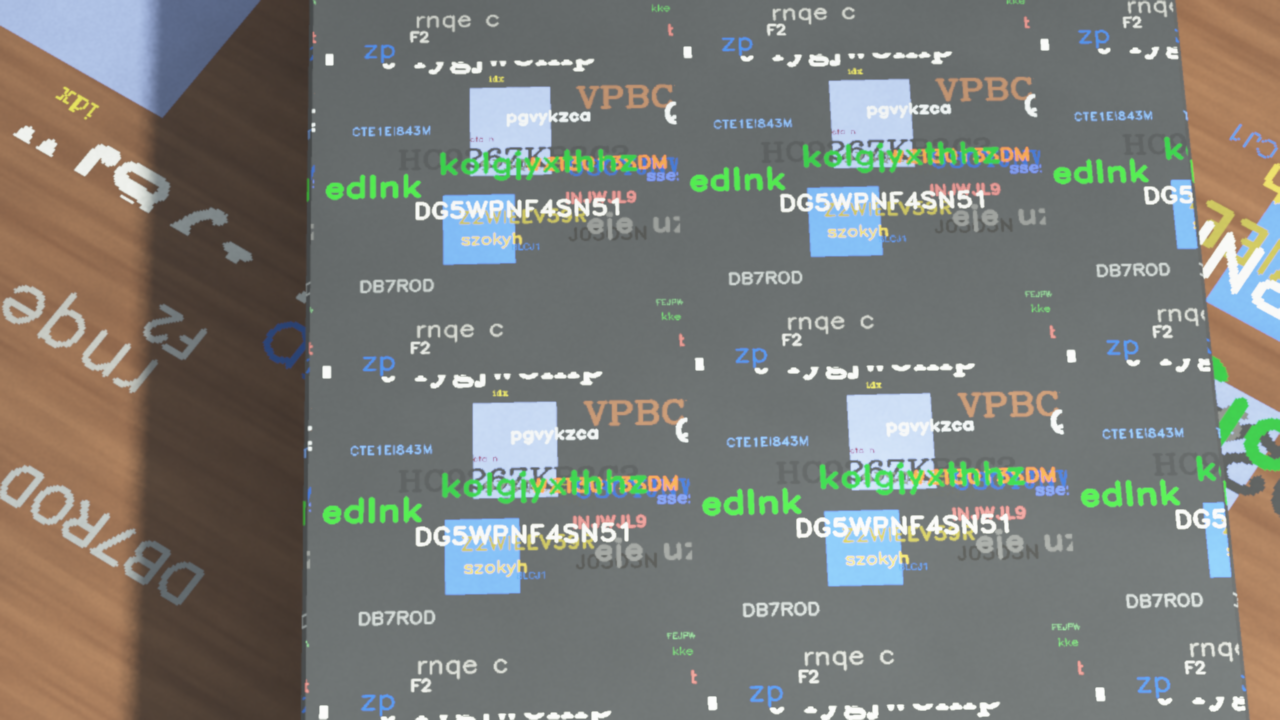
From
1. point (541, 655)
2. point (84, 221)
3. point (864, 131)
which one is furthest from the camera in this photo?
point (84, 221)

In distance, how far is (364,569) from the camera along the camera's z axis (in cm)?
76.3

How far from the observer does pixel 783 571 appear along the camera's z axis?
2.504ft

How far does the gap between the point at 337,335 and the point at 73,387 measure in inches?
3.42

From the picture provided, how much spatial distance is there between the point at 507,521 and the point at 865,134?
10.2cm

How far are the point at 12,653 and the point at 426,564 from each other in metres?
0.102

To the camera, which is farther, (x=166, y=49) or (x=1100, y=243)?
(x=166, y=49)

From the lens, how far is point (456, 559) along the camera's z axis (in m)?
0.764

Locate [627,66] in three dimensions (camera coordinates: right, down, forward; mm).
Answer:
(-2, -54, 814)

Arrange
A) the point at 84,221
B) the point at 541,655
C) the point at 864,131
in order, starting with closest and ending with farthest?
the point at 541,655 < the point at 864,131 < the point at 84,221

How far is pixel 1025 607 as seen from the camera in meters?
0.760

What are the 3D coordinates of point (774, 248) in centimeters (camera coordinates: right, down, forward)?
(2.4, -2.0, 79.5)

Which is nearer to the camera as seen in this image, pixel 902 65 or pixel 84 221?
pixel 902 65

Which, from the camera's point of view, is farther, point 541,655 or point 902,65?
point 902,65

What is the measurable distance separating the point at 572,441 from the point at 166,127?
0.147 metres

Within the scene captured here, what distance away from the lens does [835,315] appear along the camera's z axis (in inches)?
31.03

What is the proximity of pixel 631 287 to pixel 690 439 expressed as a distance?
0.033m

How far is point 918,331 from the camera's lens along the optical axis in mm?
787

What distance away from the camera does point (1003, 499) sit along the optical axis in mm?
770

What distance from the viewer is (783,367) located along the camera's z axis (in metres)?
0.783

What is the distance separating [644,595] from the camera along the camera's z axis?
2.496 feet

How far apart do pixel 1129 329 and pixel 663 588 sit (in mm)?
98

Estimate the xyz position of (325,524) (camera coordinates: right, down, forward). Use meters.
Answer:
(-0.055, 0.029, 0.767)
